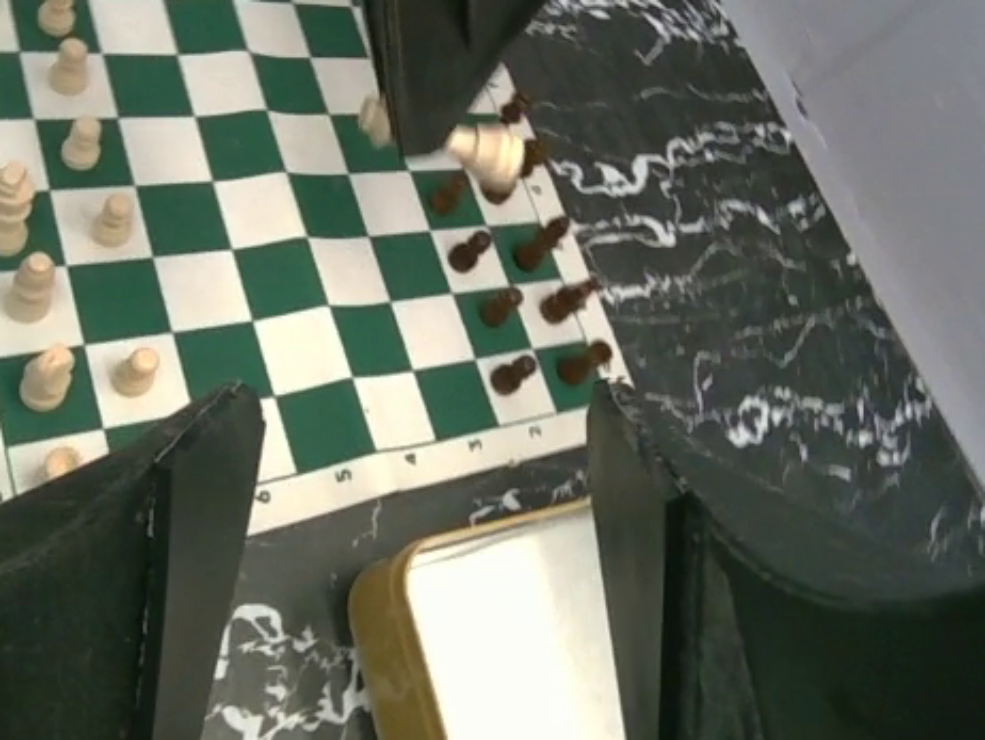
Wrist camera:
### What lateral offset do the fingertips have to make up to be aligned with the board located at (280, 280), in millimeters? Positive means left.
78

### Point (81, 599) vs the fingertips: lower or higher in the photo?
lower

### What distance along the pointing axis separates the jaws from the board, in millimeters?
205

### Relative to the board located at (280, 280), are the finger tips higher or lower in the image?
lower

